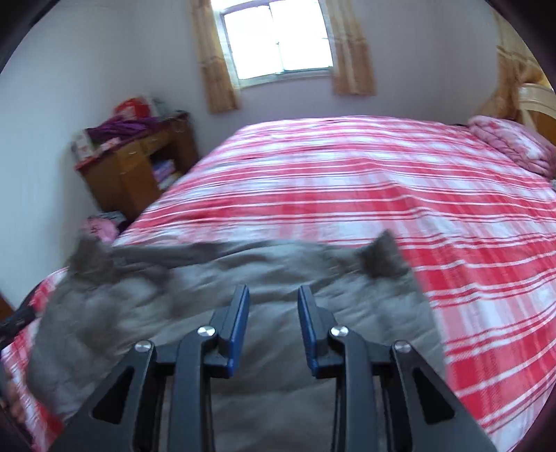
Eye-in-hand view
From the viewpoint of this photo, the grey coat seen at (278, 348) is 167 mm away.
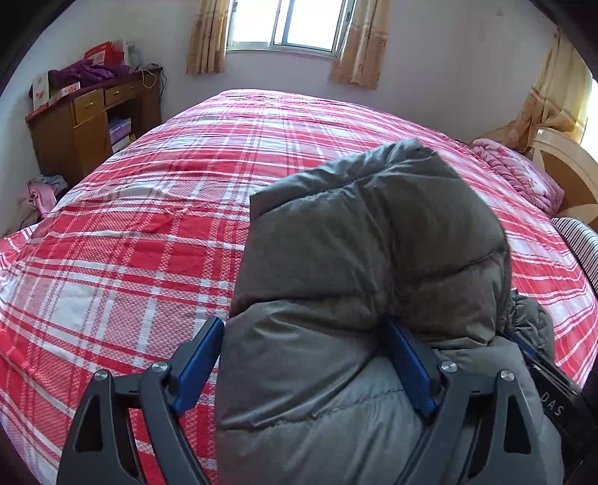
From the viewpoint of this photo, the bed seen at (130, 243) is 169 mm away.
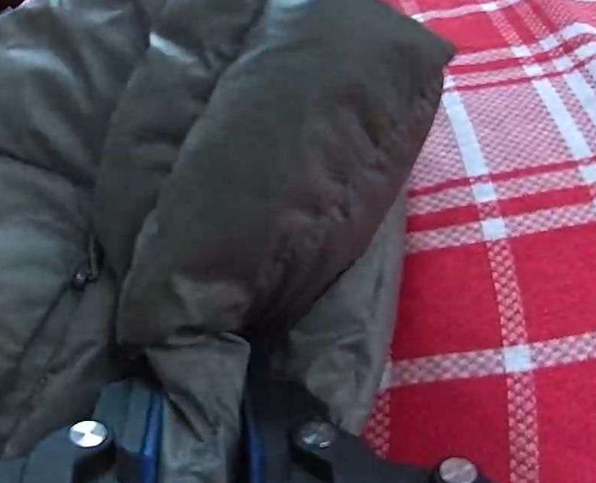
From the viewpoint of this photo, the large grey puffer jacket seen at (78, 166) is 123 mm away.
